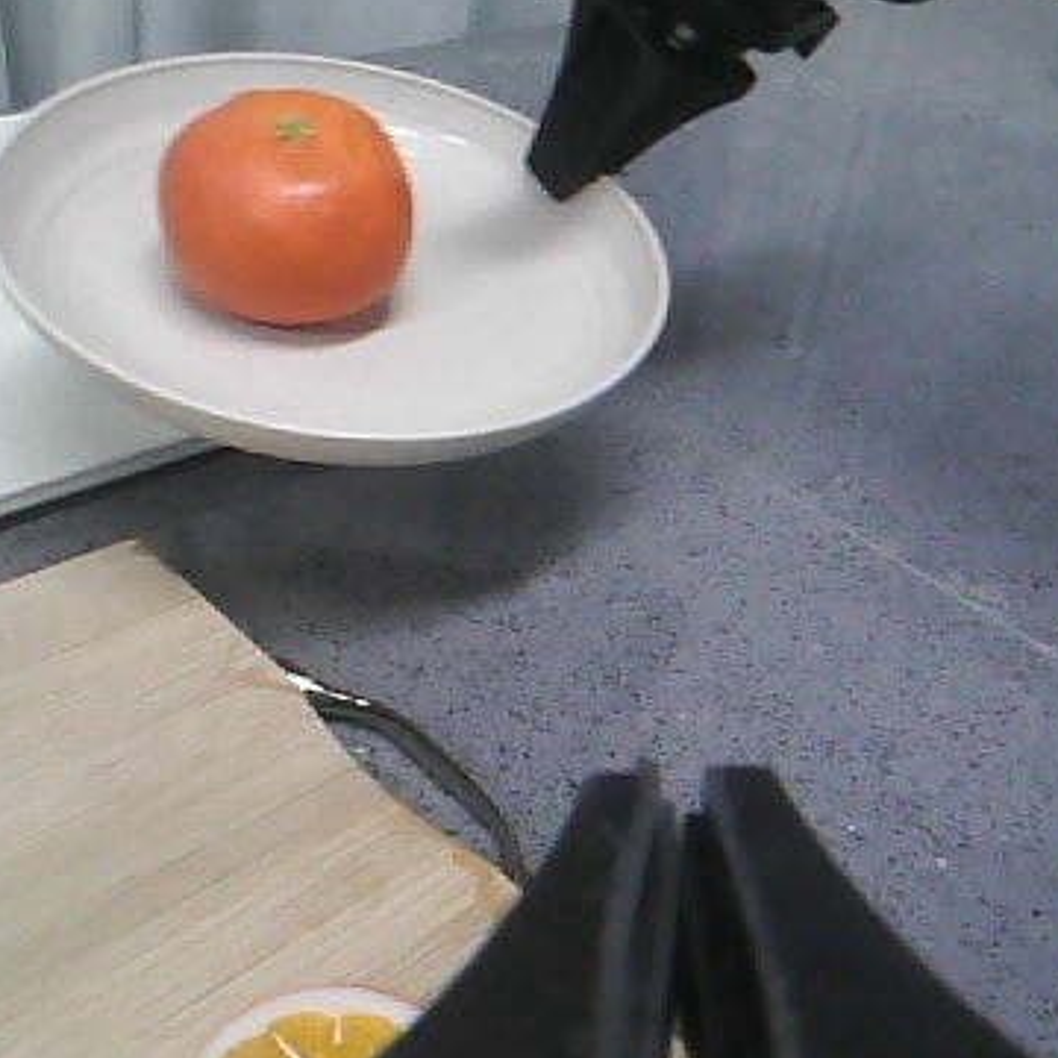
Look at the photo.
Which side of the photo is the wooden cutting board seen at (51,827) on, left or right?
Left

A puck slides from the wooden cutting board seen at (51,827) horizontally toward the right border of the image. Will it go over the image's central vertical line?
Yes

